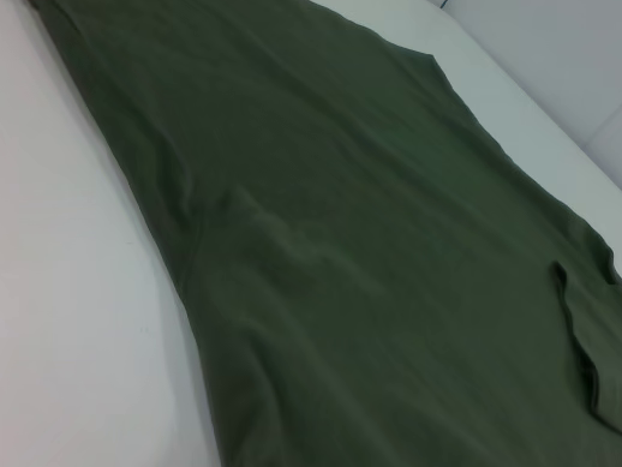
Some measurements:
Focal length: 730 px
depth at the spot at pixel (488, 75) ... 41.9 in
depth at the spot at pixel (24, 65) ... 13.9 in
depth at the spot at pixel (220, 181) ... 14.4 in
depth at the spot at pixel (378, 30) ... 33.9 in
